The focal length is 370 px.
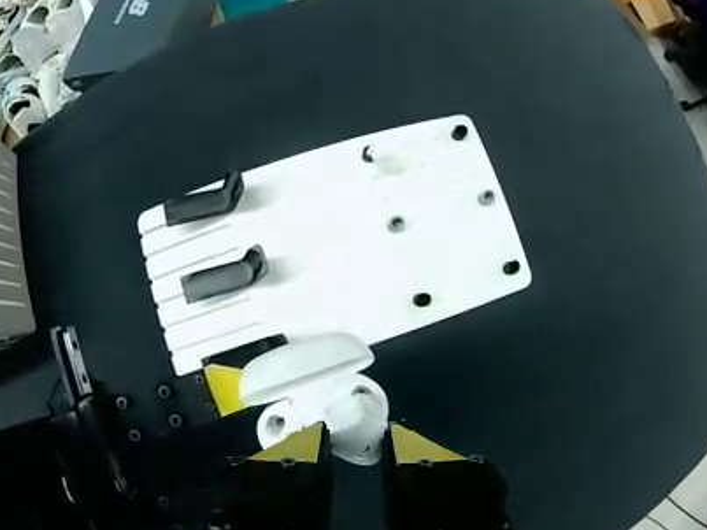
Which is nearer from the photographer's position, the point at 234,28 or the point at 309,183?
the point at 309,183

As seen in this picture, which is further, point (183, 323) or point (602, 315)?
point (602, 315)

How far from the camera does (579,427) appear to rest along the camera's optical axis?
280 millimetres

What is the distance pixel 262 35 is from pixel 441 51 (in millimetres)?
176

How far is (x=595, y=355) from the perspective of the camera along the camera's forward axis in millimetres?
288

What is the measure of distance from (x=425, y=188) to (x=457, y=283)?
0.079 metres

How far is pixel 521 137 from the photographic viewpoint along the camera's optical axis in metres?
0.307

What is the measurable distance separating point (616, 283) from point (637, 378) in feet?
0.349

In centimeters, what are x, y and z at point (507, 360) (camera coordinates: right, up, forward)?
(12.9, -7.9, 28.3)

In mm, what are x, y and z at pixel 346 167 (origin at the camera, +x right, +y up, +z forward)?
(-6, 77, 285)

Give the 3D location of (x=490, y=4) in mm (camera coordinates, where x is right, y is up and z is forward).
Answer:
(155, 305, 329)

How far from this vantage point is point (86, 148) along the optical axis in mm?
287

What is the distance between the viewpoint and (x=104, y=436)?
0.362 feet

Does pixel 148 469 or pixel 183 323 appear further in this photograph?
pixel 183 323

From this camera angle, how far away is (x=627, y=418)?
11.16 inches

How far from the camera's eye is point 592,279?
29.5 cm

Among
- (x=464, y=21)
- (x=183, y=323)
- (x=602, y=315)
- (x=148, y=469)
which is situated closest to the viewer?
(x=148, y=469)

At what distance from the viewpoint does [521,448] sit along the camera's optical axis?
10.83 inches

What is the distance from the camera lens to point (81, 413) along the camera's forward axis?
10.8cm

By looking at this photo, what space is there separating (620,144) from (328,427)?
0.408 m

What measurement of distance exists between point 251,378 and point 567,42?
1.551ft

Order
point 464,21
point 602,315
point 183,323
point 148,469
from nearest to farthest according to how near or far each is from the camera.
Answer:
1. point 148,469
2. point 183,323
3. point 602,315
4. point 464,21

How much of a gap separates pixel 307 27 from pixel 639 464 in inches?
23.15
